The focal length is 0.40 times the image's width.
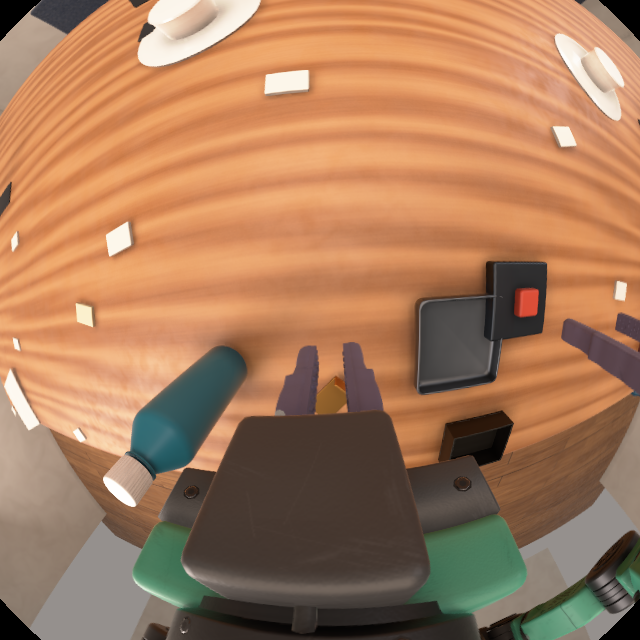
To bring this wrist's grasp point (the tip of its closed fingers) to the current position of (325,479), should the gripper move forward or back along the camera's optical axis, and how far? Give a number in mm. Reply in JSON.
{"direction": "back", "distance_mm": 134}

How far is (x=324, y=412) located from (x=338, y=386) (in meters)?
0.06

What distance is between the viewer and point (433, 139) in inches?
9.15

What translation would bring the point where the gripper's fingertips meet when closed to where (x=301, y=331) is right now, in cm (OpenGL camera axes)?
(-2.9, 1.0, -13.5)

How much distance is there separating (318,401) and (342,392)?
34 mm

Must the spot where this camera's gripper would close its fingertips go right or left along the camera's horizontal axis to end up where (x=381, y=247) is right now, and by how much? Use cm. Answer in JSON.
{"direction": "right", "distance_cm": 6.2}

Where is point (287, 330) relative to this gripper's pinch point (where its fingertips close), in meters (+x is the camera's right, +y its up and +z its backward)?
(-0.046, 0.011, -0.136)

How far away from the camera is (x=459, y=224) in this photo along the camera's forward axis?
0.26 m

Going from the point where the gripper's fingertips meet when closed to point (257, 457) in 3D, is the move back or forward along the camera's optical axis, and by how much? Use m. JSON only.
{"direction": "back", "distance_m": 0.129}

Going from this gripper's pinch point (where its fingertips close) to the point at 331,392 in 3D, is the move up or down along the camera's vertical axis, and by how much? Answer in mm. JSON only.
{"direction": "down", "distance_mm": 69}

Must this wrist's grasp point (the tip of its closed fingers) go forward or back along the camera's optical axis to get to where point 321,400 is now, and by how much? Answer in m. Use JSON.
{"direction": "forward", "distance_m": 0.154}

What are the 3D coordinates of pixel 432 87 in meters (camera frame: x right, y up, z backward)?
(0.146, 0.301, -0.210)

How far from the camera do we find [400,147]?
239 millimetres

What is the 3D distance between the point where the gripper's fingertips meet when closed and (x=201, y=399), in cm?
12.9

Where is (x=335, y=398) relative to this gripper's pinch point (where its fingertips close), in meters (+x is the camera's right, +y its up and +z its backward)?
(0.013, -0.078, -0.152)

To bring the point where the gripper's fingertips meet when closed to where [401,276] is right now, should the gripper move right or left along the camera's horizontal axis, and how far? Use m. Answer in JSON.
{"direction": "right", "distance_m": 0.086}

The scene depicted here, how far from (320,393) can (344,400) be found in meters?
0.03

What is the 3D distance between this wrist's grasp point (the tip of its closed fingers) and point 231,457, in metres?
0.13

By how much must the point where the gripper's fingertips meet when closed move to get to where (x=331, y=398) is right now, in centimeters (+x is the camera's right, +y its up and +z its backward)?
(0.8, -7.8, -15.2)

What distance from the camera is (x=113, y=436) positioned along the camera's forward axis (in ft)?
1.28
